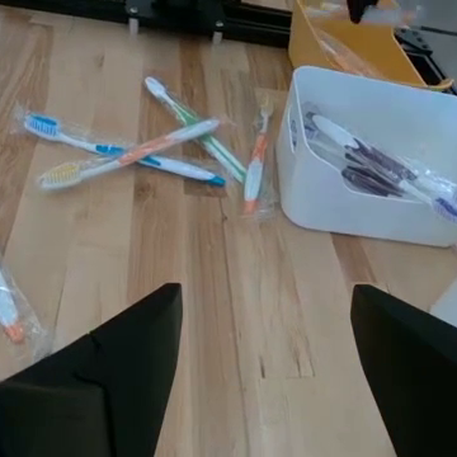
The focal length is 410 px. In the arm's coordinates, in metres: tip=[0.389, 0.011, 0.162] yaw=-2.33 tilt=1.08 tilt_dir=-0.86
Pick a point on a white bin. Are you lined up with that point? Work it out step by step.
White bin: pixel (424, 125)
Where the gripper would land if lowered straight down: (185, 452)
Offset right in the image: about 0.220 m
Offset up in the image: about 0.304 m
Image right, in the arm's axes = (cos(yaw), sin(yaw)) = (cos(-2.33), sin(-2.33)) = (-0.688, -0.725)
Image up, in the arm's axes = (-sin(yaw), cos(yaw)) = (0.725, -0.688)
Move = offset right * image right + offset up * image up = 0.220 * (-0.688, -0.725) + 0.304 * (0.725, -0.688) = (0.069, -0.369) m
Goal = tip + move = (0.389, 0.011) + (0.069, -0.369) = (0.458, -0.358) m
Distance to move = sqrt(0.069^2 + (-0.369)^2) = 0.375 m
Lined up (within 0.02 m)? 0.375 >= 0.02, so no
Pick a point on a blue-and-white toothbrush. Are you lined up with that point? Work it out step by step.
Blue-and-white toothbrush: pixel (41, 125)
Where the gripper would land if lowered straight down: (185, 452)
Offset right in the image: about -0.152 m
Offset up in the image: about 0.258 m
Image right, in the arm's axes = (cos(yaw), sin(yaw)) = (cos(-2.33), sin(-2.33)) = (-0.688, -0.725)
Image up, in the arm's axes = (-sin(yaw), cos(yaw)) = (0.725, -0.688)
Move = offset right * image right + offset up * image up = -0.152 * (-0.688, -0.725) + 0.258 * (0.725, -0.688) = (0.292, -0.067) m
Goal = tip + move = (0.389, 0.011) + (0.292, -0.067) = (0.681, -0.056) m
Distance to move = sqrt(0.292^2 + (-0.067)^2) = 0.300 m
Lined up (within 0.02 m)? 0.300 >= 0.02, so no
